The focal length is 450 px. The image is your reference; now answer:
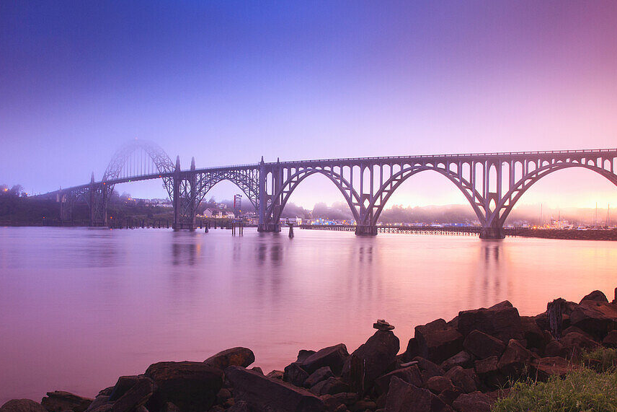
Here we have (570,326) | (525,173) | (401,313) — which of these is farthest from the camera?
(525,173)

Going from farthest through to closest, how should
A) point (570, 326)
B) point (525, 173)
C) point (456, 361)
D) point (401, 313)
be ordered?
point (525, 173), point (401, 313), point (570, 326), point (456, 361)

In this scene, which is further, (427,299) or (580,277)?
(580,277)

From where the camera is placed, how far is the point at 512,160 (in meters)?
62.0

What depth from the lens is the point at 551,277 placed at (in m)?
21.0

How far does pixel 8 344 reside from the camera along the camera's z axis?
29.9ft

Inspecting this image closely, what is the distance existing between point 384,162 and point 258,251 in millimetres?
38311

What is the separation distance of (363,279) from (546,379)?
47.3 feet

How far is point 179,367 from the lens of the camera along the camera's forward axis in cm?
545

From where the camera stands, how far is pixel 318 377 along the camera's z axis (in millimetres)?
5980

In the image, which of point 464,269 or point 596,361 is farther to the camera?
point 464,269

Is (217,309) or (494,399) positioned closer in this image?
(494,399)

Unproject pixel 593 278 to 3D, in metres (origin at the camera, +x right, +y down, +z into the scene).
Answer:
(13.32, 3.42, 20.53)

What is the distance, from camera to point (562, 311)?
8.41 m

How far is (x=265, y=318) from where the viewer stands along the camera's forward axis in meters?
11.5

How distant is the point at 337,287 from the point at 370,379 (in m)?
11.8

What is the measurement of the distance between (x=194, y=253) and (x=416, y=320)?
2886 cm

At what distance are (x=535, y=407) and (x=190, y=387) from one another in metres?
3.72

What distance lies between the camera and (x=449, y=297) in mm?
14835

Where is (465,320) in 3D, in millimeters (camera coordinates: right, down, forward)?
(2570, 1864, 7226)

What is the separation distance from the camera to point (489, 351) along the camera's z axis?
6.30 metres

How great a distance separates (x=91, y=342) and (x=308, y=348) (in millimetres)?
4366

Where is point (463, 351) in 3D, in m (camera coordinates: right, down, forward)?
(2.32, 2.17, 6.61)
